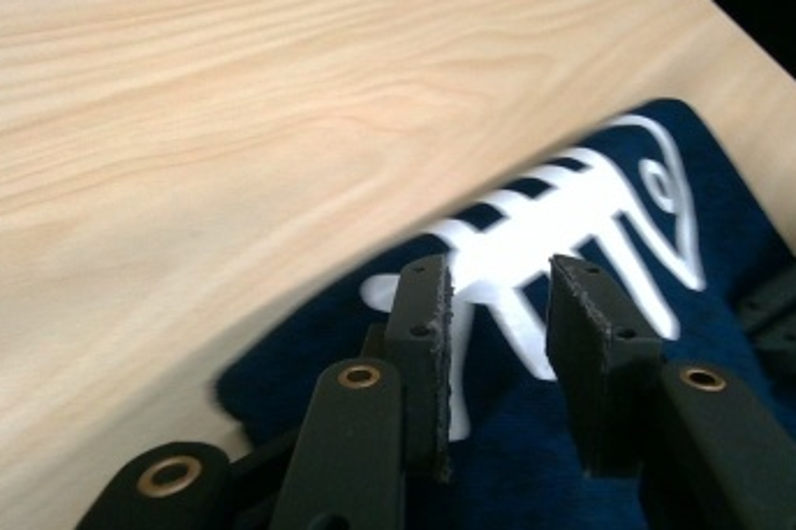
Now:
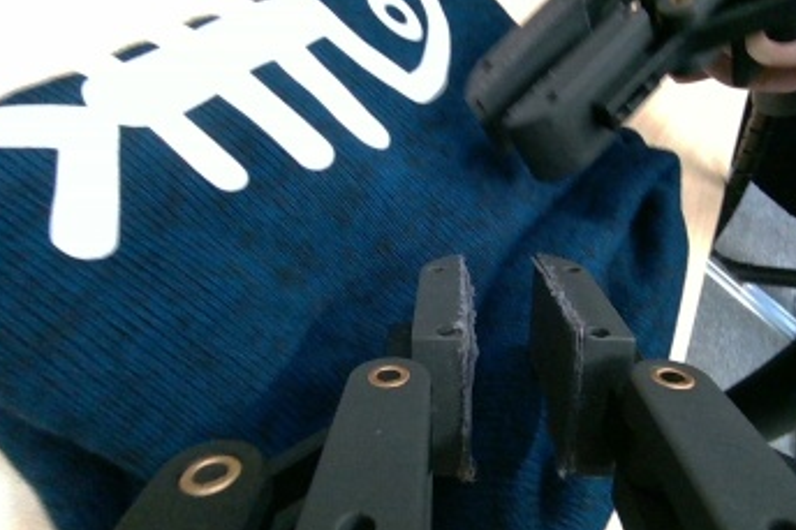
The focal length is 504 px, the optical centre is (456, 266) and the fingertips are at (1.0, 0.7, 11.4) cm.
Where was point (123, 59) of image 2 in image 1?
[478, 227]
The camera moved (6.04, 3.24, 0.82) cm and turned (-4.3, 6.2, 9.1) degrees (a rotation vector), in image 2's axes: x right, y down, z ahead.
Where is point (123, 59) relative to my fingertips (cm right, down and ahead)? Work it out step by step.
In image 1: (478, 227)
Lens distortion: small
Without the rotation = (478, 227) rotated by (4.3, -6.2, -9.1) degrees = (414, 190)
Shift in x = 414 - 123 = 291 px
Pixels from centre = 414 - 456 = -42 px
Depth = (focal length * move right - pixels from centre * move ahead) / shift = (504 * 6.04 - (-42) * 0.82) / 291 = (3044.16 - (-34.44)) / 291 = 3078.6 / 291 = 10.6 cm
Right of the camera = (x - centre x) * depth / focal length = (123 - 456) * 10.6 / 504 = -7.0 cm
Down from the camera = (y - centre y) * depth / focal length = (59 - 266) * 10.6 / 504 = -4.4 cm
From the fingertips = (right, down, depth) - fingertips = (-7.0, -4.4, 10.6) - (1.0, 0.7, 11.4) = (-8.0, -5.1, -0.8) cm
If I closed now, would that point be between the fingertips? no
